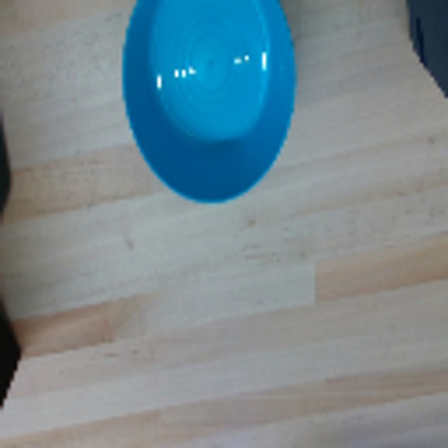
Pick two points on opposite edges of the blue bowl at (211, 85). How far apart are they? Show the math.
Actual size ≈ 12.0 cm
Opposite edges: (127, 101), (292, 101)
Size in pixels = 292 - 127 = 165 px
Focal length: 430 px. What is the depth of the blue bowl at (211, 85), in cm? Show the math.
Distance from the camera = focal length * actual size / size in pixels = 430 * 12.0 / 165 = 31.3 cm
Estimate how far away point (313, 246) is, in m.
0.38
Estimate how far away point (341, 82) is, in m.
0.33
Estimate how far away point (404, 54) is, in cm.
32.5
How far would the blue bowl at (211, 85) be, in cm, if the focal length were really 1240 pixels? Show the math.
Distance from the camera = focal length * actual size / size in pixels = 1240 * 12.0 / 165 = 90.2 cm
